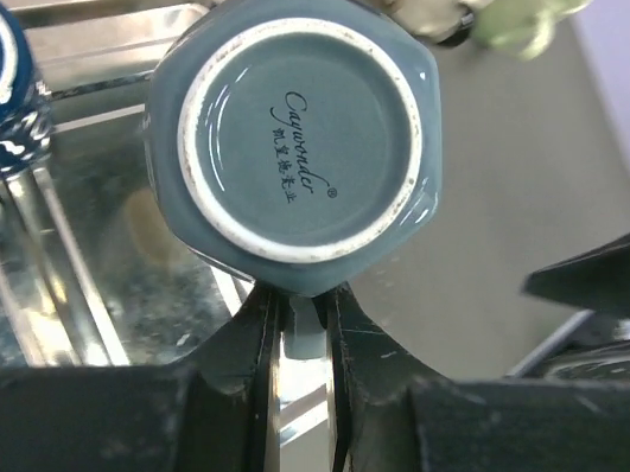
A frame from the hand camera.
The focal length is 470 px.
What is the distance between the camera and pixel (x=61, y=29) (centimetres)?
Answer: 30.5 cm or so.
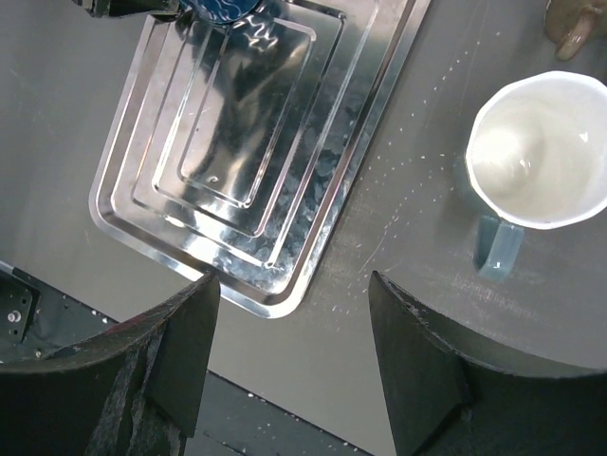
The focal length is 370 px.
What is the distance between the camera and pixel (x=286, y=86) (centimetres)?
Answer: 34.9 cm or so.
